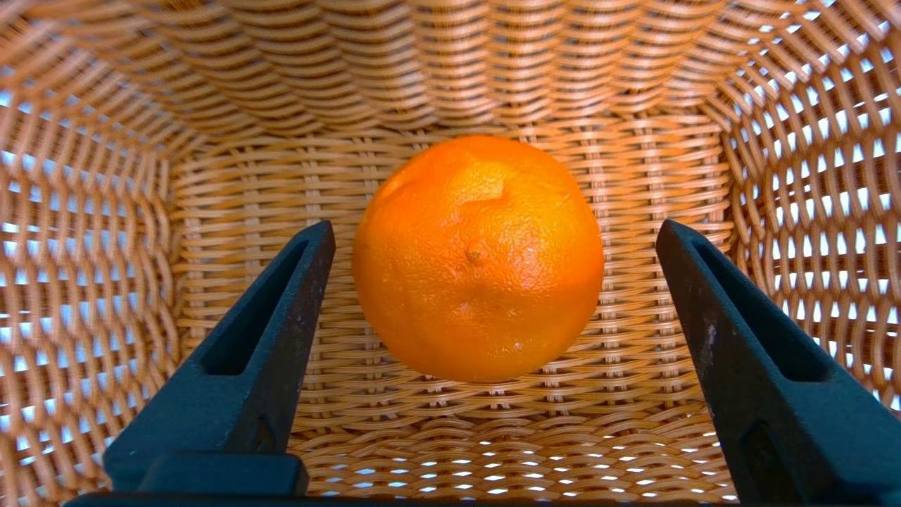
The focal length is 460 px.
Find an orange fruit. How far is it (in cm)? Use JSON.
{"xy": [480, 259], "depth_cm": 12.3}
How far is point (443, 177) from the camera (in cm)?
13.0
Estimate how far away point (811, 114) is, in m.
0.150
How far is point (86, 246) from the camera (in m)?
0.156
